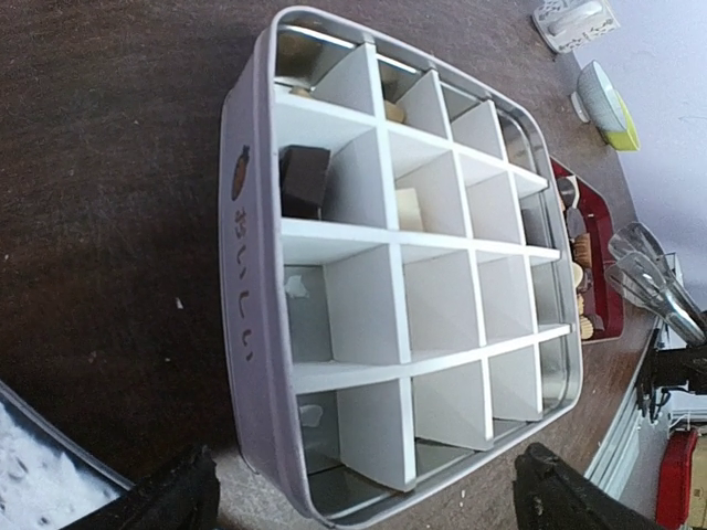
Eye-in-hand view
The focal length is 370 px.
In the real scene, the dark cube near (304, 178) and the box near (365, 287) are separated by 4.8 cm, point to point.
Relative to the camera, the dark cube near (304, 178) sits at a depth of 13.8 cm.
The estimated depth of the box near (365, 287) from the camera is 14.1 cm.
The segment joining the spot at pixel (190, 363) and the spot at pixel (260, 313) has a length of 4.8 cm.
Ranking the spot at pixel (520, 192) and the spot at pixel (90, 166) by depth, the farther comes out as the spot at pixel (520, 192).
